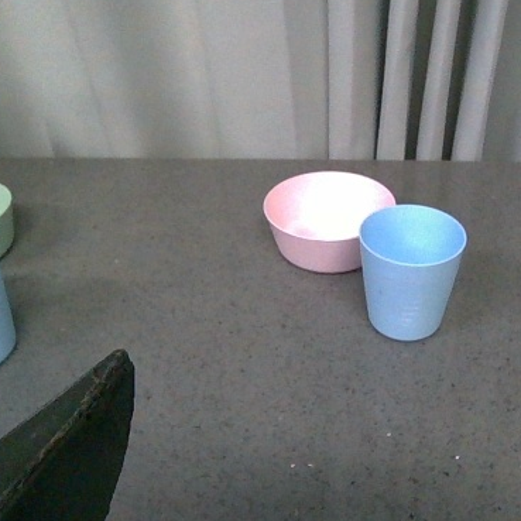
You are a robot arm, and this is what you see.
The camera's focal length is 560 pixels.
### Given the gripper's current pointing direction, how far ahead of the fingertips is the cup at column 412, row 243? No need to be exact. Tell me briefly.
12 inches in the pointing direction.

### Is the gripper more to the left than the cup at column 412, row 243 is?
yes

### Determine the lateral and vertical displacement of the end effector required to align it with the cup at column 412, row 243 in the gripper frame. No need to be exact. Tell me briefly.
Shift 3 inches right and 6 inches down.

